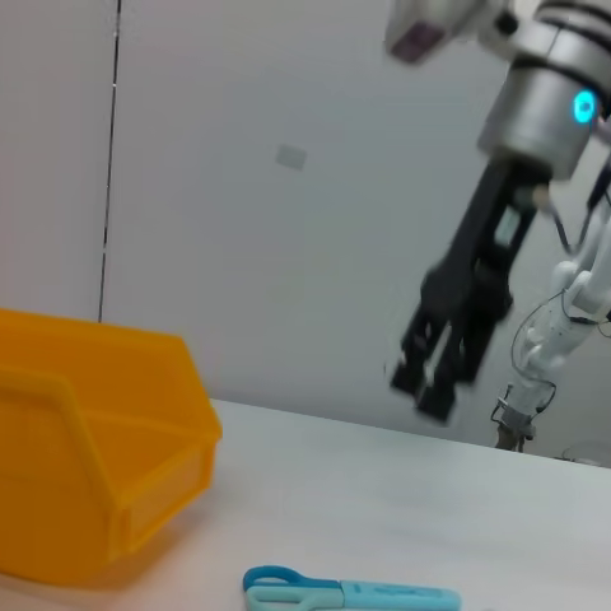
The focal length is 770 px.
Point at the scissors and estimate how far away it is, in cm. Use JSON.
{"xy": [343, 592], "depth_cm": 43.0}
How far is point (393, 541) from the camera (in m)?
0.52
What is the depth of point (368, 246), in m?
0.80
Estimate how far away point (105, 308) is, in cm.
85.6
